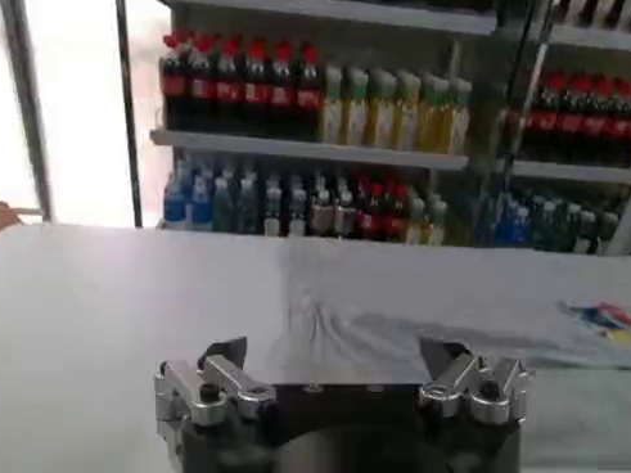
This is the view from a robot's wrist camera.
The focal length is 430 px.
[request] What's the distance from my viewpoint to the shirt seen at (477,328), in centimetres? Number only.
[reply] 35.7
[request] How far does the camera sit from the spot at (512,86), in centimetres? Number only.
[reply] 105.1
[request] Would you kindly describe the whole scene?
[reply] A white tabletop fills the foreground, with a pale piece of fabric lying on its right side and a colorful patch near the right edge. Behind it, shelves hold rows of bottled drinks, including dark bottles with red caps and labels, yellowish bottles, and clear or bluish ones. A dark gripper with silver joints shows at the bottom, and bright light comes in from the left.
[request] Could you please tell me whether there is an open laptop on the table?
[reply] No, there is no laptop on the table.
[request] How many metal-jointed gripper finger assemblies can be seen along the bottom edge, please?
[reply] Two, one on each side.
